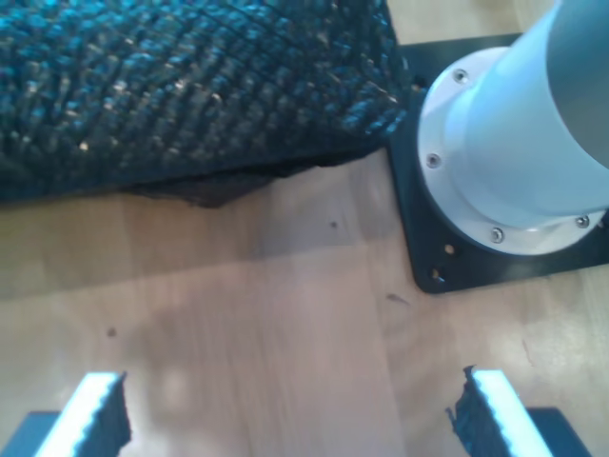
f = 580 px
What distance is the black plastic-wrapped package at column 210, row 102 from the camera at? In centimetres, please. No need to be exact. 23
